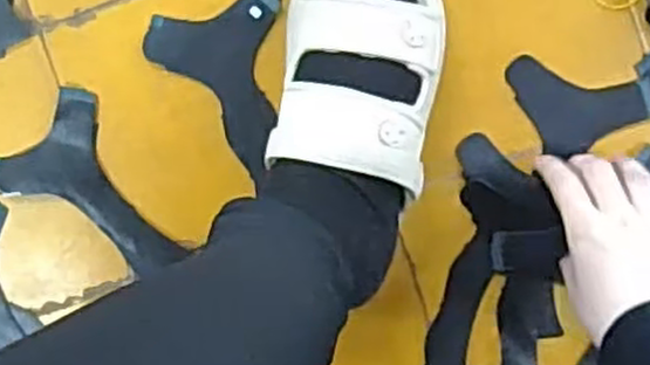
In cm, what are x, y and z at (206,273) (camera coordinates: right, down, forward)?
(-5.5, 4.1, 39.9)

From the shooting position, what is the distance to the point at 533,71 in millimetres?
618

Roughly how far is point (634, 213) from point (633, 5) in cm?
14.9

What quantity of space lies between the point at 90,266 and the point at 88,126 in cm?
10.5

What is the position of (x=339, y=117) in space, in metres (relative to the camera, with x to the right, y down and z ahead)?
(0.008, -0.041, 0.542)

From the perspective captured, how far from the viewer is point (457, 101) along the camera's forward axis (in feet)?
2.046

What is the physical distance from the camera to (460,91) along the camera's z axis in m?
0.623

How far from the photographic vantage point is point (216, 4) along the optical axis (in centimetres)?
60.1

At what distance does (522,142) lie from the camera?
0.624 metres

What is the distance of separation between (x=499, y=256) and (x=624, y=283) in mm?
109

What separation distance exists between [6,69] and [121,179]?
11.6cm

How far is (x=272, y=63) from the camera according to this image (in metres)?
0.610

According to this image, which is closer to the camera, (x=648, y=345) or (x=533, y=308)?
(x=648, y=345)

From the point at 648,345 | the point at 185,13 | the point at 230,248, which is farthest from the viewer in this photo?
the point at 185,13

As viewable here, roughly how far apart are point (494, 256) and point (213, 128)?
0.715 feet

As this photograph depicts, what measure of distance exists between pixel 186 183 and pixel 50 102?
0.377 feet

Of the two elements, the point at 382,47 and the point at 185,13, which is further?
the point at 185,13

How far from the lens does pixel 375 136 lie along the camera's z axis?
1.761 feet

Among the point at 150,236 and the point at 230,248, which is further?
the point at 150,236

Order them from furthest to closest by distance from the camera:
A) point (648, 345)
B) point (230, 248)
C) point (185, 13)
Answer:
1. point (185, 13)
2. point (648, 345)
3. point (230, 248)

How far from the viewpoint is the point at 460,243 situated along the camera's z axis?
2.095 feet

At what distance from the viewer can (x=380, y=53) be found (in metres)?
0.544

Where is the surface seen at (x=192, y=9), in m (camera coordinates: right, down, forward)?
(-0.094, -0.123, 0.601)
